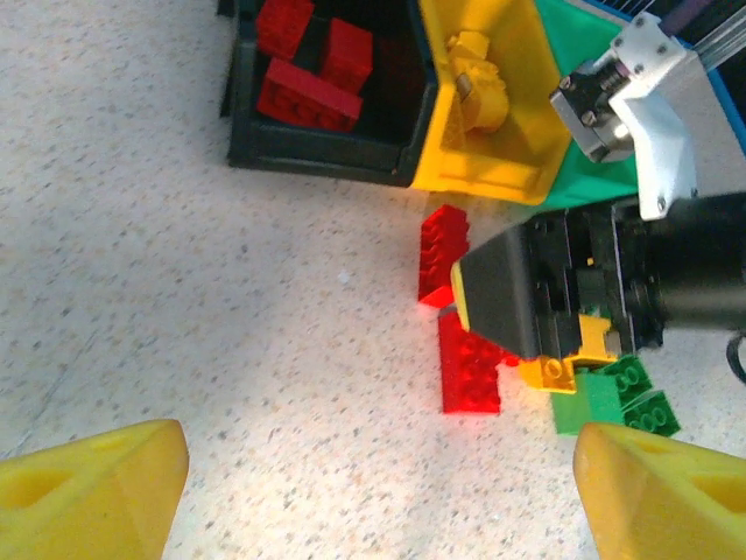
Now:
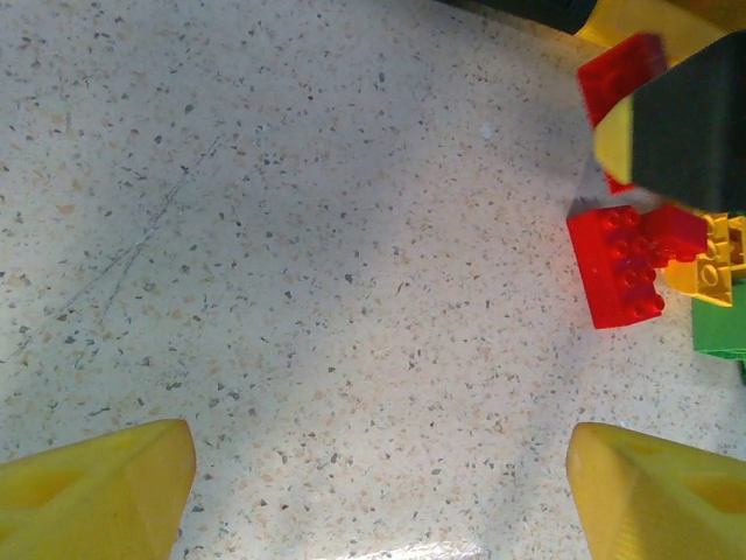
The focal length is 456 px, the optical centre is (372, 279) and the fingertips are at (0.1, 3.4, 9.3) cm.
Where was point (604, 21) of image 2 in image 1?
[430, 176]
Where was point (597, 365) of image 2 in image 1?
[465, 469]
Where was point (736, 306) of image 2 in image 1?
[579, 392]
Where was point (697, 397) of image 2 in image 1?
[564, 476]
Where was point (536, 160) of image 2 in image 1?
[392, 293]
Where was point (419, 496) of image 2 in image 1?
out of view
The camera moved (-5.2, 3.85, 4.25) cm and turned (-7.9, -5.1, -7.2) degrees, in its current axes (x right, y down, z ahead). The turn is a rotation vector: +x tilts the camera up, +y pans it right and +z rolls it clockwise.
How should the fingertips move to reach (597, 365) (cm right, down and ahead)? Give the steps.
Same point in image 1: (465, 469)
Lens distortion: small
Without the rotation = (465, 469) rotated by (7.9, 5.1, 7.2) degrees = (482, 414)
Disparity in x = 482 - 597 = -115 px
Pixels from centre = 482 - 372 = 110 px
Depth = (focal length * move right - pixels from centre * move ahead) / disparity = (456 * (-5.2) - 110 * 4.25) / (-115) = (-2371.2 - 467.5) / (-115) = -2838.7 / (-115) = 24.7 cm
Right of the camera = (x - centre x) * depth / focal length = (597 - 372) * 24.7 / 456 = 12.2 cm
Down from the camera = (y - centre y) * depth / focal length = (365 - 279) * 24.7 / 456 = 4.7 cm
Offset = (right, down, depth) - fingertips = (12.2, 4.7, 24.7) - (0.1, 3.4, 9.3) = (12.1, 1.3, 15.4) cm
Is that point where the fingertips would close? no
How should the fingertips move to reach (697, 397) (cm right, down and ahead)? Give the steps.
Same point in image 1: (564, 476)
Lens distortion: small
Without the rotation = (564, 476) rotated by (7.9, 5.1, 7.2) degrees = (580, 436)
Disparity in x = 580 - 697 = -117 px
Pixels from centre = 580 - 372 = 208 px
Depth = (focal length * move right - pixels from centre * move ahead) / disparity = (456 * (-5.2) - 208 * 4.25) / (-117) = (-2371.2 - 884) / (-117) = -3255.2 / (-117) = 27.8 cm
Right of the camera ≈ 20.1 cm
Down from the camera ≈ 7.3 cm
Offset = (right, down, depth) - fingertips = (20.1, 7.3, 27.8) - (0.1, 3.4, 9.3) = (20.0, 3.9, 18.5) cm
Is that point where the fingertips would close? no
